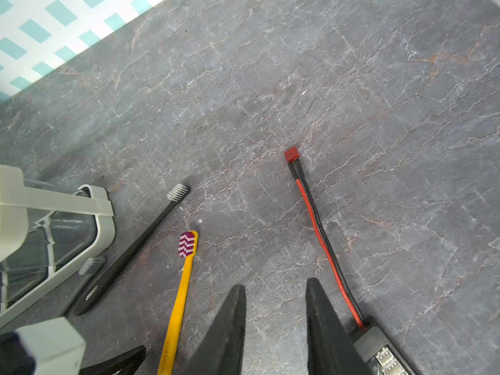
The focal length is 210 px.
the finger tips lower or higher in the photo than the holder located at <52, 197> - lower
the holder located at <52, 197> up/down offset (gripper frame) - down: 2.2cm
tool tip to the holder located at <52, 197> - 25.9cm
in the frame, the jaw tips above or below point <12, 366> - above
